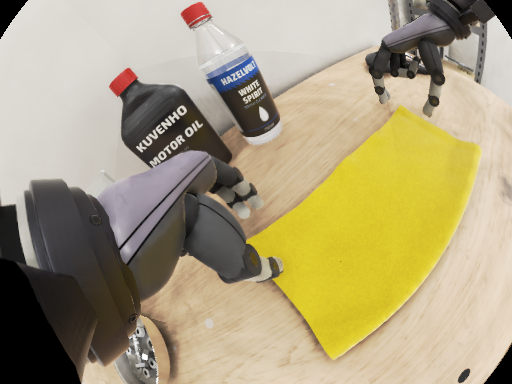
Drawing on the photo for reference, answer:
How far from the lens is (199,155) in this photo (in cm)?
10.7

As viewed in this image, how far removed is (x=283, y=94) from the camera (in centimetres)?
37.1

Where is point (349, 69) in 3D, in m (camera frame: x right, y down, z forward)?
(0.236, -0.309, 0.336)

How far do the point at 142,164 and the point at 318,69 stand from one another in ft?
1.63

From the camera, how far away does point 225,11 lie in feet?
0.70

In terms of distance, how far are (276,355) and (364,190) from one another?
20.0 centimetres

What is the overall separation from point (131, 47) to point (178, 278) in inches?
15.44

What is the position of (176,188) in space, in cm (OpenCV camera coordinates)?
(-3.3, -0.1, 7.0)

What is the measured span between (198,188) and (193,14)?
0.736 feet

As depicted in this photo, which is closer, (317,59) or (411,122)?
(411,122)

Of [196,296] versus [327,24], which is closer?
[196,296]

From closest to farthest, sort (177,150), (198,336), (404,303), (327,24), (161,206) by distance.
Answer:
1. (161,206)
2. (404,303)
3. (198,336)
4. (177,150)
5. (327,24)

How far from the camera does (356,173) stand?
7.44 inches

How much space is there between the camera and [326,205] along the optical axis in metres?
0.19

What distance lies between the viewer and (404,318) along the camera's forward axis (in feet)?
0.32

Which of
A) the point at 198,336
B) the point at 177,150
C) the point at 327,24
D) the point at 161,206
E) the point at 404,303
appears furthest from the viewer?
the point at 327,24

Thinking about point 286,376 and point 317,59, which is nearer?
point 286,376

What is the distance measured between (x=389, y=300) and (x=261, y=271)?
120mm

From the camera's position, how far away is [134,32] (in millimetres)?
168

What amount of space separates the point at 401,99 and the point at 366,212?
0.836 feet

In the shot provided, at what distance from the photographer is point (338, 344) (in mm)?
100

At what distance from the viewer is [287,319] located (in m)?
0.15

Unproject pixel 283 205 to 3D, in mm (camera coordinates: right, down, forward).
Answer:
(34, 17, 221)
